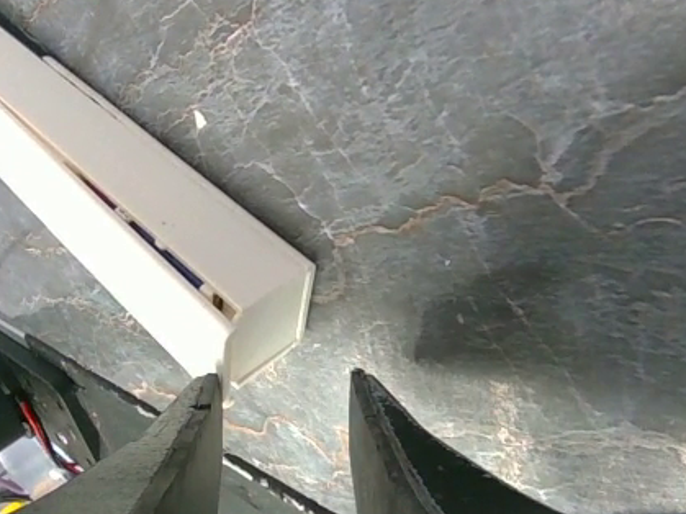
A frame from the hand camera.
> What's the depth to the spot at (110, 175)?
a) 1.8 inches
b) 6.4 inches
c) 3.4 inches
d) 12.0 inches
b)
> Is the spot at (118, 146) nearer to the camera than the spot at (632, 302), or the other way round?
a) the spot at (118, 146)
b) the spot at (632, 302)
b)
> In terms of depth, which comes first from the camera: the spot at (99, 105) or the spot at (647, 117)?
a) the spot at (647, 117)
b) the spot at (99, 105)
a)
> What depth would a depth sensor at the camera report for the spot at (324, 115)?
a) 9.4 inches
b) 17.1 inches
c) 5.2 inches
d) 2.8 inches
c)
